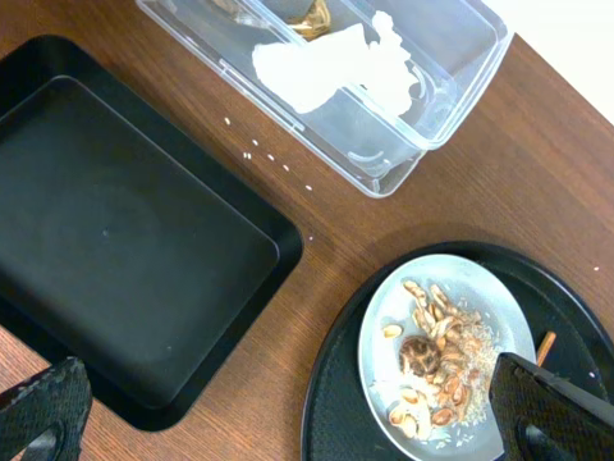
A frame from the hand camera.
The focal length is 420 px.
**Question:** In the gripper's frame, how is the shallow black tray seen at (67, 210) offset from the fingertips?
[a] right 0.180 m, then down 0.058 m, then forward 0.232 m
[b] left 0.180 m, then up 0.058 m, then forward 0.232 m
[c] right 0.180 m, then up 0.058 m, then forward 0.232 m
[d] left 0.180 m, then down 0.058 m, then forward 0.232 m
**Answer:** d

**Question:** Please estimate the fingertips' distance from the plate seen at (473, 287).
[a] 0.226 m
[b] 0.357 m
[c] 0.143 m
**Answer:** b

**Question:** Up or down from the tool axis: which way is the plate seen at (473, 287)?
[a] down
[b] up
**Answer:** a

